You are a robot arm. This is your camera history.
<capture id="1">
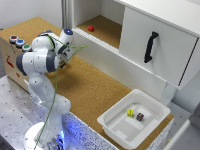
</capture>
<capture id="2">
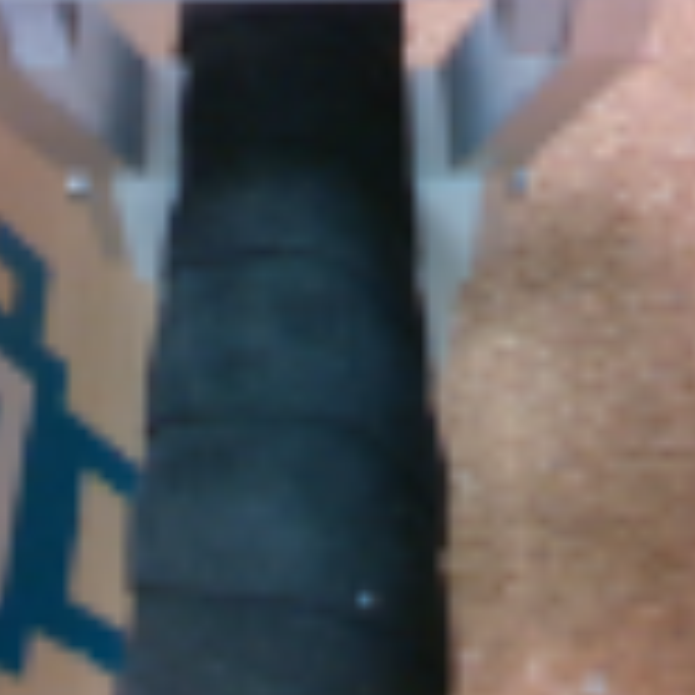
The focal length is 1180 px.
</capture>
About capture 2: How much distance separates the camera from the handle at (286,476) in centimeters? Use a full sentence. By my estimate, the handle at (286,476) is 10.9 centimeters from the camera.
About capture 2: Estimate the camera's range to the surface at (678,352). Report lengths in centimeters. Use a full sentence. The surface at (678,352) sits 27.4 centimeters from the camera.
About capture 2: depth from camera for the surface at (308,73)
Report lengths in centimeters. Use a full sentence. The surface at (308,73) sits 14.1 centimeters from the camera.
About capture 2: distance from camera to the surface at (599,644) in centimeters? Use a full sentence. The distance from the camera to the surface at (599,644) is 24.6 centimeters.
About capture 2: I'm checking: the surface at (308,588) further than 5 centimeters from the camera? yes
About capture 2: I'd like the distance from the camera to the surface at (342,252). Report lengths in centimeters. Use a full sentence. The camera is separated from the surface at (342,252) by 12.5 centimeters.
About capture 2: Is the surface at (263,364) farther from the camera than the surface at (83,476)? no
